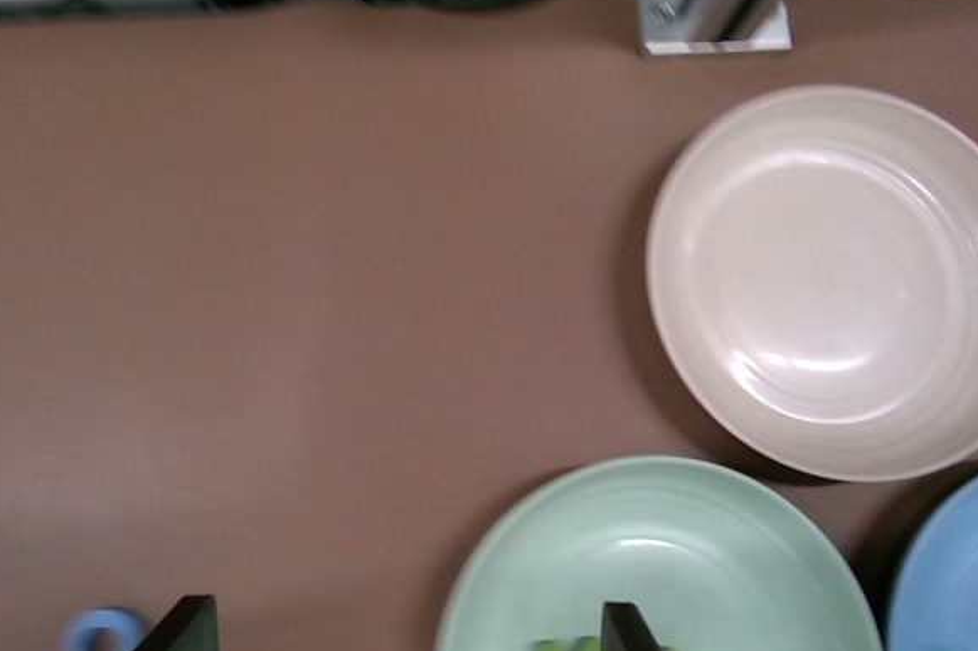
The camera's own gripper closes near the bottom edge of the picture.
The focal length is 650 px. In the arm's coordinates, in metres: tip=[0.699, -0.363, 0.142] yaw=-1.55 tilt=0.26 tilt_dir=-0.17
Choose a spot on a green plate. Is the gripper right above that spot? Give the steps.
Green plate: at (754, 606)
Where the gripper would land: (416, 569)
Offset right in the image ≈ 0.158 m
Offset up in the image ≈ -0.020 m
Image right, in the arm's axes = (cos(yaw), sin(yaw)) = (cos(-1.55), sin(-1.55)) = (0.021, -1.000)
Image up, in the arm's axes = (-sin(yaw), cos(yaw)) = (1.000, 0.021)
Move = offset right × image right + offset up × image up = 0.158 × (0.021, -1.000) + (-0.020) × (1.000, 0.021) = (-0.017, -0.158) m
Target = tip + move = (0.699, -0.363) + (-0.017, -0.158) = (0.682, -0.521) m
Distance to move = √((-0.017)² + (-0.158)²) = 0.159 m
Lined up (within 0.02 m)? 0.159 ≥ 0.02, so no
